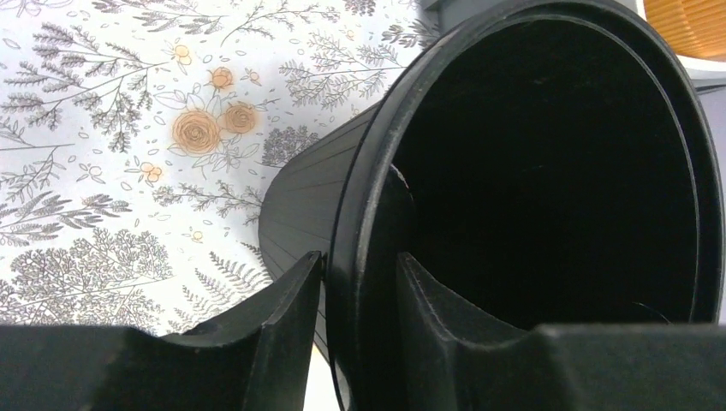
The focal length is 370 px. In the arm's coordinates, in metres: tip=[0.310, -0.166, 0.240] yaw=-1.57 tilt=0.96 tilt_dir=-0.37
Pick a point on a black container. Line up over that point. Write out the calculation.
Black container: at (538, 128)
Spot straight below the gripper: (289, 237)
Offset right in the picture ≈ 0.155 m
Offset up in the picture ≈ 0.075 m
Picture right, in the arm's axes = (cos(yaw), sin(yaw)) = (cos(-1.57), sin(-1.57)) = (0.001, -1.000)
Picture up, in the arm's axes = (-sin(yaw), cos(yaw)) = (1.000, 0.001)
Move = offset right × picture right + offset up × picture up = 0.155 × (0.001, -1.000) + 0.075 × (1.000, 0.001) = (0.075, -0.155) m
Goal = tip + move = (0.310, -0.166) + (0.075, -0.155) = (0.385, -0.321) m
Distance to move = √(0.075² + (-0.155)²) = 0.172 m
Lined up already (within 0.02 m)? 0.172 ≥ 0.02, so no
